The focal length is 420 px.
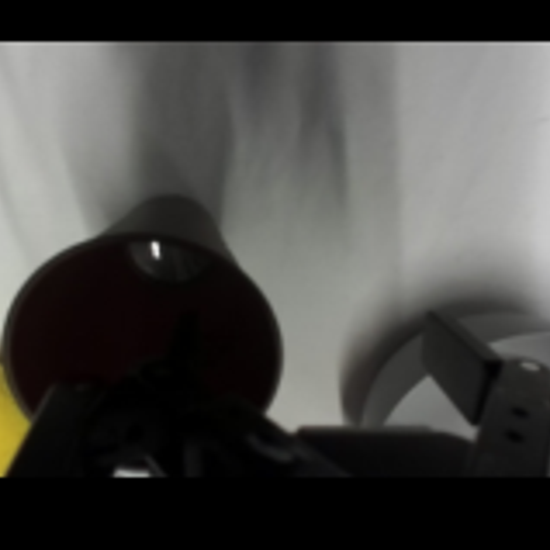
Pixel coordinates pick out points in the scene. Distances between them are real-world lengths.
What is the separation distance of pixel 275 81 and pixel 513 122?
144 mm

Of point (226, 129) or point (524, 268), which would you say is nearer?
point (226, 129)

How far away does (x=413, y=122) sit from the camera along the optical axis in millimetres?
249

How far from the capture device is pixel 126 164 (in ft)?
0.772

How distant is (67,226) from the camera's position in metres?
0.244

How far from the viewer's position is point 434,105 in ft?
0.810

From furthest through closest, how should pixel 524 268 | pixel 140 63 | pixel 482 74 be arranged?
pixel 524 268 → pixel 482 74 → pixel 140 63

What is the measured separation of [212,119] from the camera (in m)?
0.233

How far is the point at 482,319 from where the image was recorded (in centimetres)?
26.7

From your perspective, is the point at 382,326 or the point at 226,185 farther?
the point at 382,326

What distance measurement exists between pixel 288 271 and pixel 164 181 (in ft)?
0.318

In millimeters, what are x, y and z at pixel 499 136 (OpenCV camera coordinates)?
(133, -83, 259)

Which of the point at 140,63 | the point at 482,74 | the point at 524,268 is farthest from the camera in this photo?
the point at 524,268

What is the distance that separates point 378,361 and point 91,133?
9.55 inches

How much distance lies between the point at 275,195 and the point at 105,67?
11.7 centimetres

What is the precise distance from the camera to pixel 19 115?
8.59 inches

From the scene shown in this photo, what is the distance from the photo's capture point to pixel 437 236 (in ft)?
0.914

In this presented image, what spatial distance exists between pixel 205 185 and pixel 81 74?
89mm

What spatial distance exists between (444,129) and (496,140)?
0.109 ft

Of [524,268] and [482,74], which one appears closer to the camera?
[482,74]

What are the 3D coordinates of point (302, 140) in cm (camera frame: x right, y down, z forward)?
(1.6, -7.9, 24.4)

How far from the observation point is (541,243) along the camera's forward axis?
11.43 inches

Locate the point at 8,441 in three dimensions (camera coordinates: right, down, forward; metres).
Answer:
(-0.164, 0.103, 0.247)
